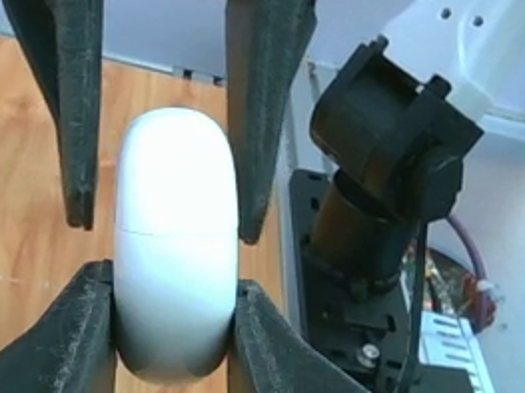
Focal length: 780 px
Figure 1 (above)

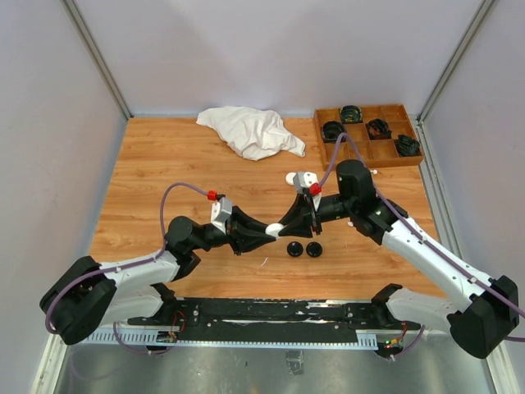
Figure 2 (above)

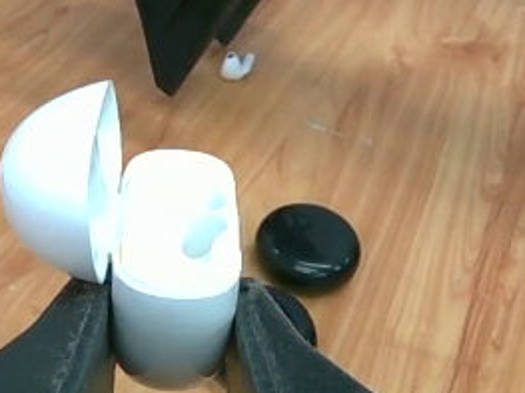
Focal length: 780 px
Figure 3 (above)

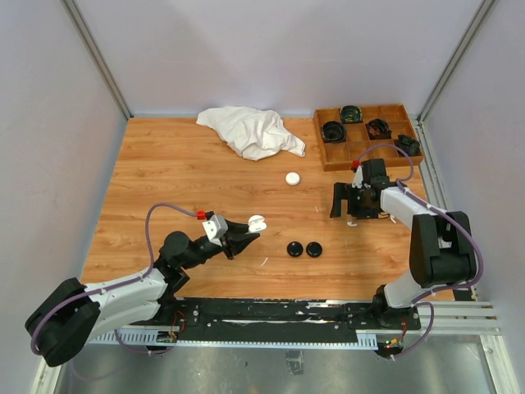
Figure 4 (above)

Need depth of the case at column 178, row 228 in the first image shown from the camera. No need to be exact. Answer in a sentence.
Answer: It's roughly 5 inches from the lens.
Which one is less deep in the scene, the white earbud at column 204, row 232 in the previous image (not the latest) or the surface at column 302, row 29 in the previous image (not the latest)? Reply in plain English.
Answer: Should be the white earbud at column 204, row 232 in the previous image (not the latest).
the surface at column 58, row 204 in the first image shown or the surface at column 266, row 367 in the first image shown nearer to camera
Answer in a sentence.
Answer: That would be the surface at column 266, row 367 in the first image shown.
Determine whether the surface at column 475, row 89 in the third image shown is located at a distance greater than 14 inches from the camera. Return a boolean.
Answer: true
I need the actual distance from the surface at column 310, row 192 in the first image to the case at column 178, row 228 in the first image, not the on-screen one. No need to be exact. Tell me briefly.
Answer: Around 19 inches.
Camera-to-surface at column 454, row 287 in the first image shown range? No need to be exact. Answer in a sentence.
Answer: I'd estimate 22 inches.
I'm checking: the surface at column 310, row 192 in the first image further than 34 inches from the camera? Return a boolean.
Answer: false
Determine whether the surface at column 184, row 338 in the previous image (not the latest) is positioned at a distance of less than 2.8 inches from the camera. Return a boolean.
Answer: false
